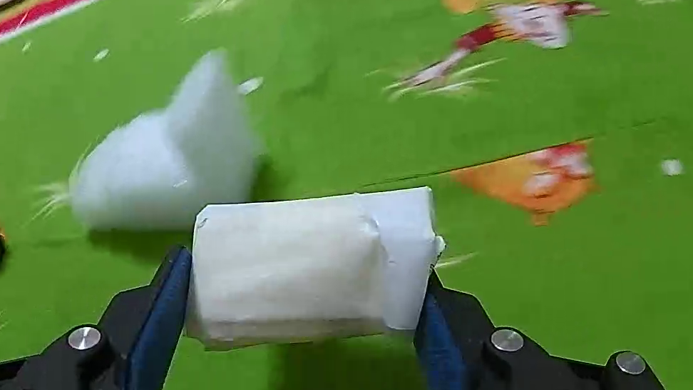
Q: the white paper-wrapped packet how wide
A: 3.5 centimeters.
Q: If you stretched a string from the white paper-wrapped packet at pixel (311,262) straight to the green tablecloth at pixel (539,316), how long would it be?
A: 9.7 centimeters.
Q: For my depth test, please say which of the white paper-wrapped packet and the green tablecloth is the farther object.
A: The green tablecloth.
